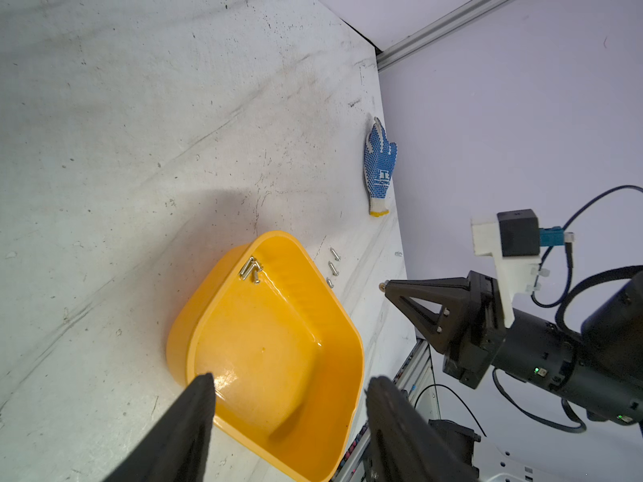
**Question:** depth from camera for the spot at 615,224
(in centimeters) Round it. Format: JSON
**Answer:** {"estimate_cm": 55}

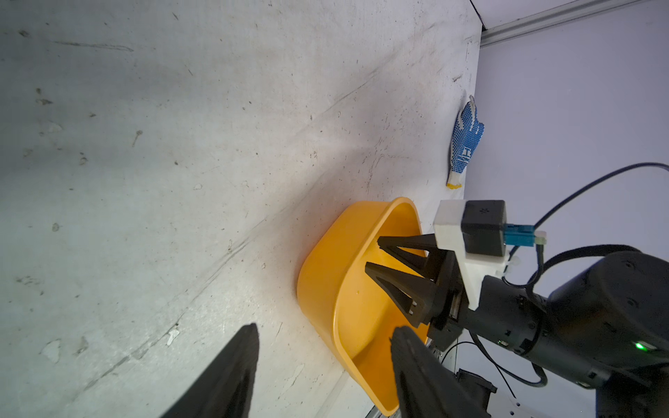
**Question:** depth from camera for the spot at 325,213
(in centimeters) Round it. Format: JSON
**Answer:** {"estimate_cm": 26}

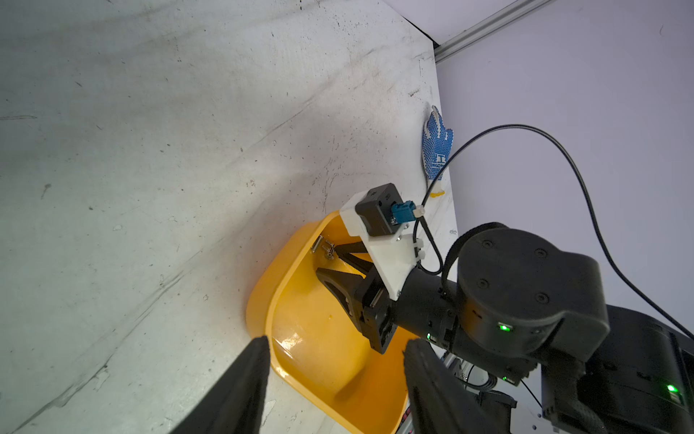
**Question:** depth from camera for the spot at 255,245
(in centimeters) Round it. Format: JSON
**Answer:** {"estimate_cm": 25}

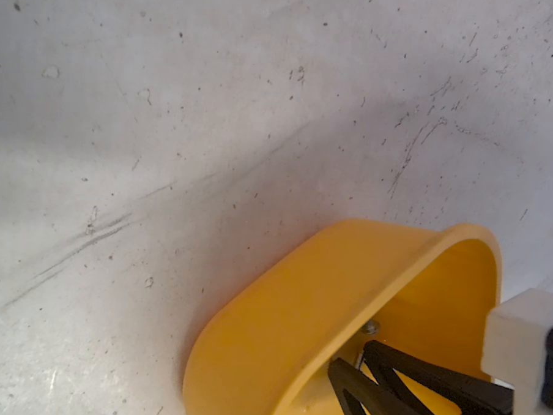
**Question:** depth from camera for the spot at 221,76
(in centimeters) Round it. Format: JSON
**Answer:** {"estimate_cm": 17}

